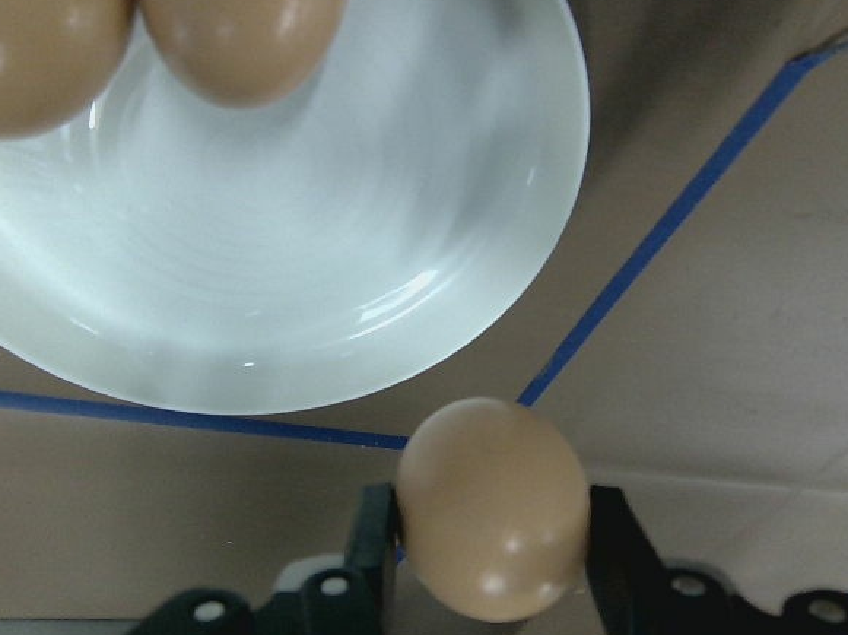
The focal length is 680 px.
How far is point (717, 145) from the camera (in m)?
0.232
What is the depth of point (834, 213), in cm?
26.6
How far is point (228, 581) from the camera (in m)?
0.381
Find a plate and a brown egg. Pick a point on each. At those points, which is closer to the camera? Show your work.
Plate: pixel (178, 253), depth: about 21.6 cm
Brown egg: pixel (243, 27), depth: about 13.9 cm
Compare the depths: 13.9 < 21.6
Closer: brown egg
